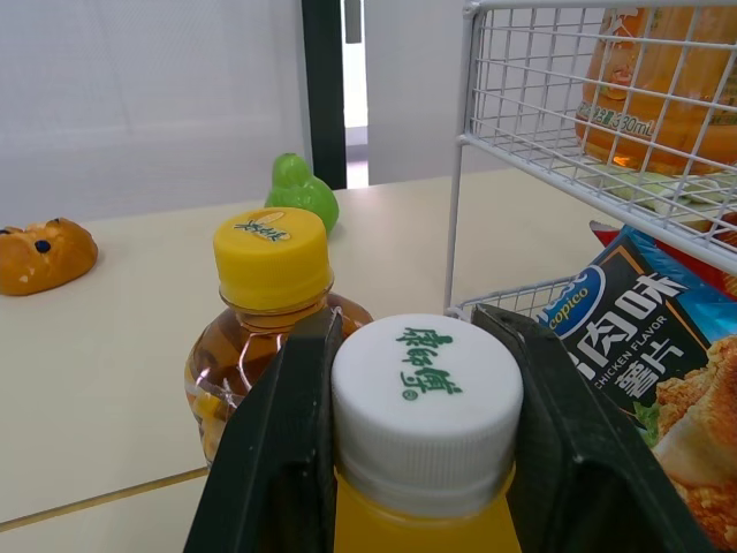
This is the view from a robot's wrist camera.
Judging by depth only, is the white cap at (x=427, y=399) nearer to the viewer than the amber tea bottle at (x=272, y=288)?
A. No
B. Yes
B
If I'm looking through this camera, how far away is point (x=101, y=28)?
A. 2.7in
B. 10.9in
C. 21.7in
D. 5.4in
C
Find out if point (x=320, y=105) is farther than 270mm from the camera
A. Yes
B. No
A
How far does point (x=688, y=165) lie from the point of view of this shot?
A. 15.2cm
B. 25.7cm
A
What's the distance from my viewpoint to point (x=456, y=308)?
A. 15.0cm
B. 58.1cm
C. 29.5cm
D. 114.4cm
C
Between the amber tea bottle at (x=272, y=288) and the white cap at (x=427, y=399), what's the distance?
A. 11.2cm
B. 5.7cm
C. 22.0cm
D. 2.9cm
B
